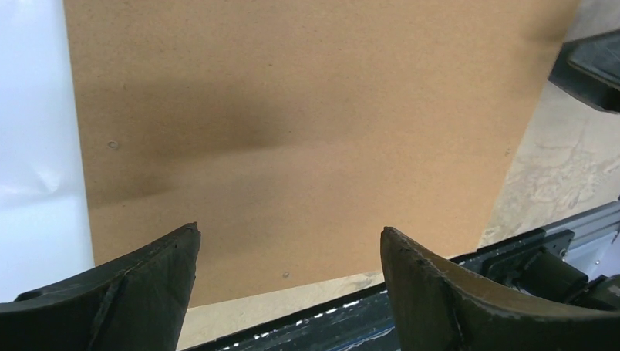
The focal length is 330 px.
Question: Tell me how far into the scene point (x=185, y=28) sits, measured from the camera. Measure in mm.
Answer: around 146 mm

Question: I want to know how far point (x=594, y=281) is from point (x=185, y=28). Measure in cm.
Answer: around 52 cm

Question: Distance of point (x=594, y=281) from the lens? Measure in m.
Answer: around 0.41 m

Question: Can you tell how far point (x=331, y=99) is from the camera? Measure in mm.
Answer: around 186 mm

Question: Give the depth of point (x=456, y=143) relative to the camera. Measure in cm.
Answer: around 25 cm

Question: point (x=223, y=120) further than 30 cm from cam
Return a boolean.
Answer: false

